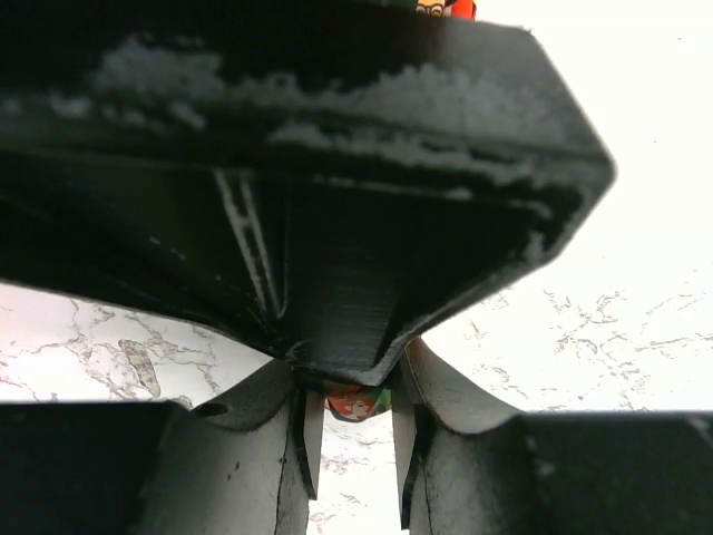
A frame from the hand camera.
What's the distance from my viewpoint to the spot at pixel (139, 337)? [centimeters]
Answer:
Around 16 centimeters
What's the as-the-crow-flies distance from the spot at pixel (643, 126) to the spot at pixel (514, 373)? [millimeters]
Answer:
Around 94 millimeters
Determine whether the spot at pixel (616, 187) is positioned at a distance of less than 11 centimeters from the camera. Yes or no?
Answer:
No
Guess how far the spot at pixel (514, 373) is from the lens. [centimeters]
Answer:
Around 17 centimeters
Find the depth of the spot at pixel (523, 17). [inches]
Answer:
Around 5 inches
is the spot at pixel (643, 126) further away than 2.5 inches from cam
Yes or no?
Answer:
Yes
